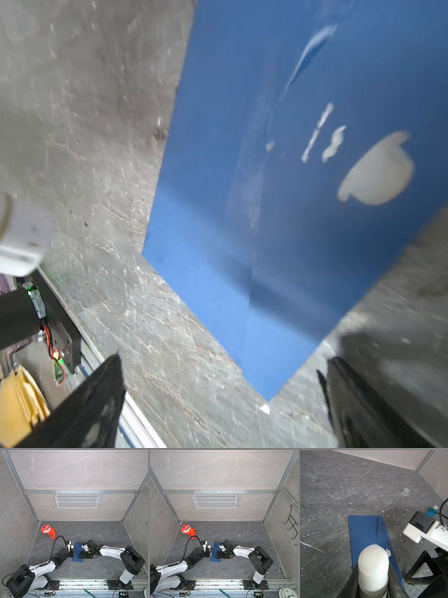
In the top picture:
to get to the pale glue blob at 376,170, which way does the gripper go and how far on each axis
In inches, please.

right by 1.8 / up by 2.6 / forward by 0.5

